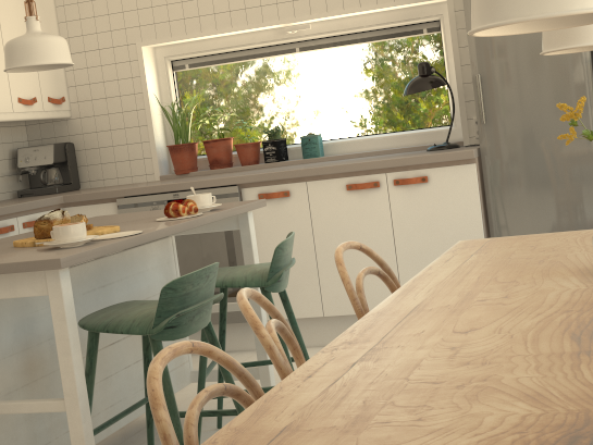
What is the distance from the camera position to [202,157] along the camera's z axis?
5.85m

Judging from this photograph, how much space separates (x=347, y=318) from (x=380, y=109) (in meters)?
1.25

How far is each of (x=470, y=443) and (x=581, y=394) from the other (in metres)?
0.20

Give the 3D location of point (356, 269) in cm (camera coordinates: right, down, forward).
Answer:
(30, 23, 484)

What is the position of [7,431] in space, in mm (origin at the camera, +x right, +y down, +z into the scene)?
(-860, 623, 2997)

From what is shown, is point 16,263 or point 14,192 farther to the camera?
point 14,192

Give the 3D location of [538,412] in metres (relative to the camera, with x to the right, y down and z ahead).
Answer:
(0.29, 0.23, 1.13)

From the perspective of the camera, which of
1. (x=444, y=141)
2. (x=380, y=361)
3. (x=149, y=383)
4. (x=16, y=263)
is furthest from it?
(x=444, y=141)

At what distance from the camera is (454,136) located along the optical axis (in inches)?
207

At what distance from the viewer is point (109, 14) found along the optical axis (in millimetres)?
5762

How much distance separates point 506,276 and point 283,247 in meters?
1.43

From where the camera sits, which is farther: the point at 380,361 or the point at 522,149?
the point at 522,149

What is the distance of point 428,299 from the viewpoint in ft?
6.27

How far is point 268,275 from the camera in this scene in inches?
132

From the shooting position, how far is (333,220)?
4.84 metres

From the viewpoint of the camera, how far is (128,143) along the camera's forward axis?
5.83 metres

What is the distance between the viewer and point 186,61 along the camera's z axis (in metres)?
5.82

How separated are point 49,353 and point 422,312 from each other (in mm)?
1773

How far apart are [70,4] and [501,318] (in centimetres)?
475

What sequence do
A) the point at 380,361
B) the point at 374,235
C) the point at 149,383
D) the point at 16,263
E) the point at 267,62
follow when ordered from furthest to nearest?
the point at 267,62
the point at 374,235
the point at 16,263
the point at 380,361
the point at 149,383

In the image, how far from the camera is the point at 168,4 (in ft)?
18.4

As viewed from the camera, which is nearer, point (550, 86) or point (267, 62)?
point (550, 86)

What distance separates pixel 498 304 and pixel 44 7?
15.2 ft
